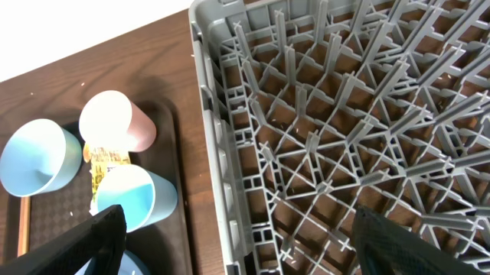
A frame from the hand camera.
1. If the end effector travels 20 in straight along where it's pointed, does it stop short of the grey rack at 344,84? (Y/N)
N
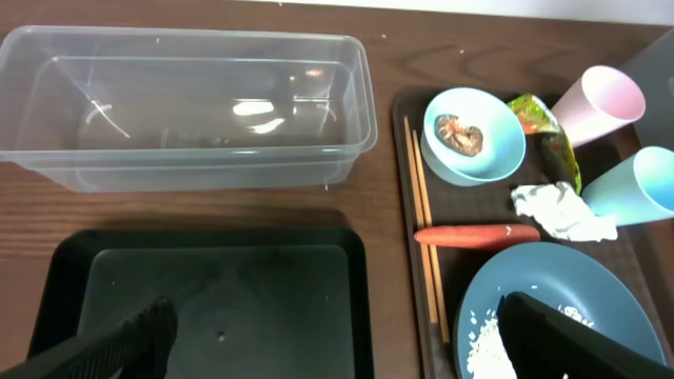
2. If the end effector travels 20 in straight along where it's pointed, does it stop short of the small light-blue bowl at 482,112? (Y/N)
N
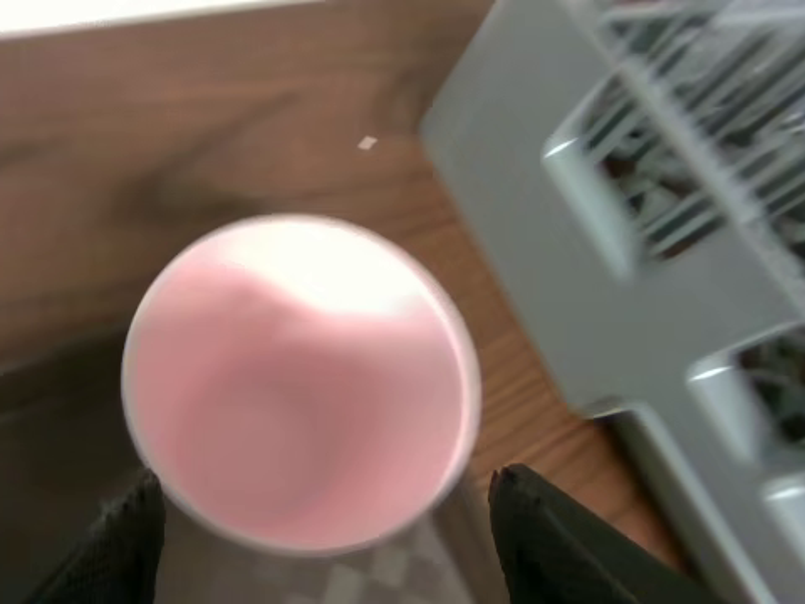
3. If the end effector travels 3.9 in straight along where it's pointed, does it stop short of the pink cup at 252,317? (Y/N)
N
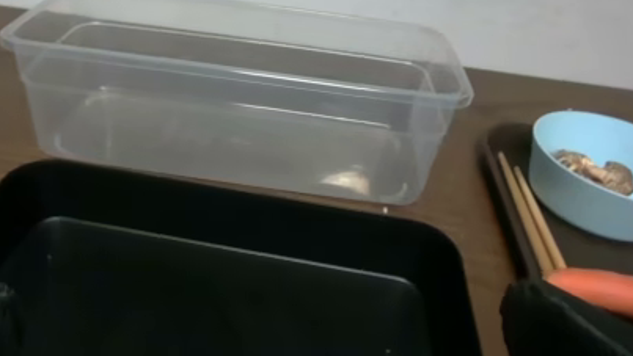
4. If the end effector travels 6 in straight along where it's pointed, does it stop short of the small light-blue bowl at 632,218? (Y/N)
Y
